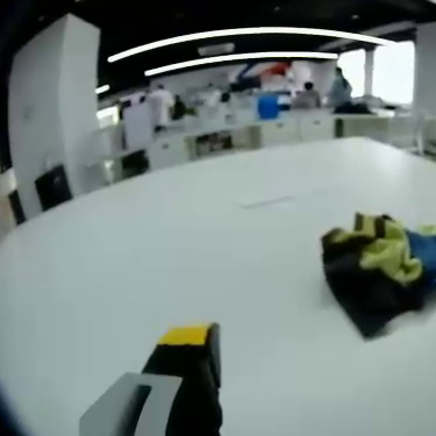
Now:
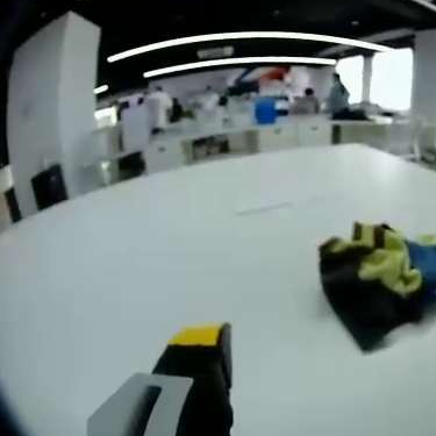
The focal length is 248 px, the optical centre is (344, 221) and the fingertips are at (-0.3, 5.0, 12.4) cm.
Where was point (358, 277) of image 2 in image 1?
[359, 266]
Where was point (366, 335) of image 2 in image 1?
[368, 322]
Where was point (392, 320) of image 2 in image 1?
[393, 308]
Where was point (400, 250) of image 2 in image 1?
[400, 240]
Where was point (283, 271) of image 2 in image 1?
[284, 264]
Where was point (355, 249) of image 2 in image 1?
[356, 239]
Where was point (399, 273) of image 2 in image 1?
[399, 262]
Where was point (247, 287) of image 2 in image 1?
[250, 279]
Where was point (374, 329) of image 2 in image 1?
[376, 316]
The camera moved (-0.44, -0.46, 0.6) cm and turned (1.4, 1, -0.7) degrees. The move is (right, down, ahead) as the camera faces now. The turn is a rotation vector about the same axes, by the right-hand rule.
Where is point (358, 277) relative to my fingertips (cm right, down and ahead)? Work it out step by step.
Same point in image 1: (359, 266)
Lens distortion: small
With the camera's turn undone = (359, 266) rotated by (-1.4, -1, 0.7) degrees = (354, 272)
Shift in y = 272 - 277 = -5 px, too small to triangulate
Estimated depth ≈ 30.3 cm
Right of the camera = (x - centre x) × depth / focal length = (358 - 344) × 30.3 / 248 = 1.7 cm
Down from the camera = (y - centre y) × depth / focal length = (277 - 221) × 30.3 / 248 = 6.8 cm
From the fingertips = (right, down, depth) - fingertips = (1.7, 6.8, 30.3) - (-0.3, 5.0, 12.4) = (2.0, 1.8, 17.9) cm
Is that point where the fingertips would close? no
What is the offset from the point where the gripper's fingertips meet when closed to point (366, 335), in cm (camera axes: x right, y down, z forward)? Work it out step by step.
Same point in image 1: (368, 322)
Lens distortion: too large to triangulate
Estimated depth ≈ 26.7 cm
Right of the camera ≈ 2.6 cm
Down from the camera ≈ 13.3 cm
From the fingertips = (right, down, depth) - fingertips = (2.6, 13.3, 26.7) - (-0.3, 5.0, 12.4) = (2.9, 8.3, 14.3) cm
Is that point where the fingertips would close? no
